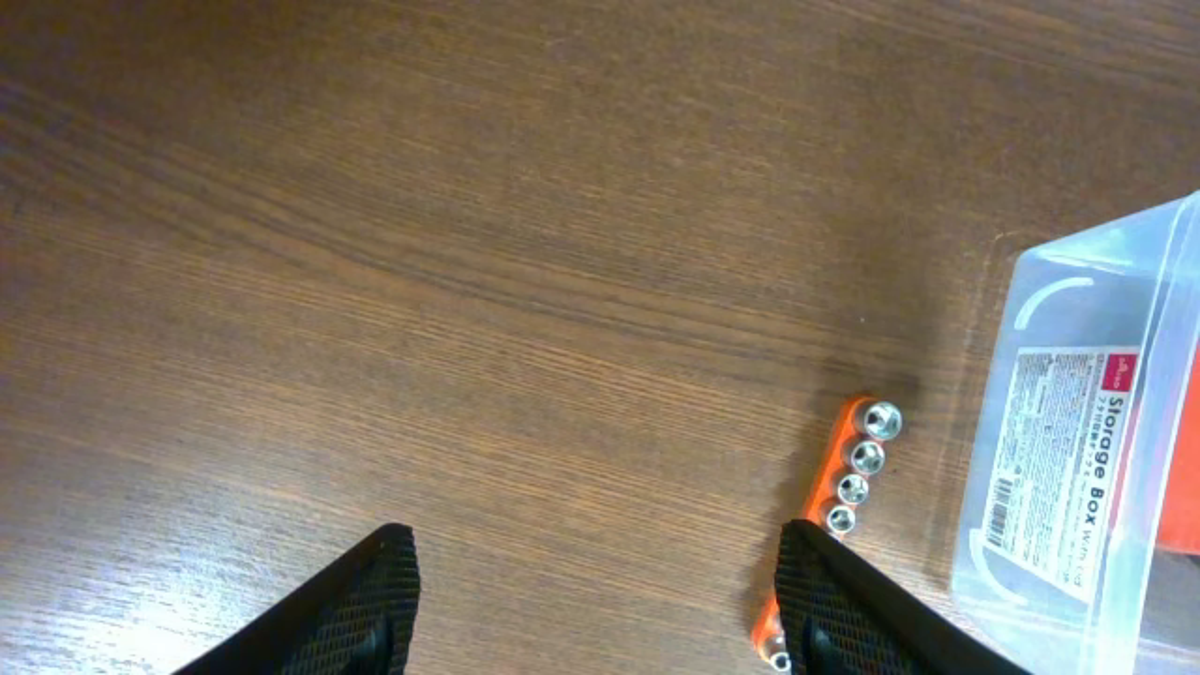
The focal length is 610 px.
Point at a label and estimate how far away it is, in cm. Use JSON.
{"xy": [1056, 465], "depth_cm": 22.9}
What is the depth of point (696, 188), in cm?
27.1
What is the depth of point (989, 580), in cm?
26.4
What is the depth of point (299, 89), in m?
0.273
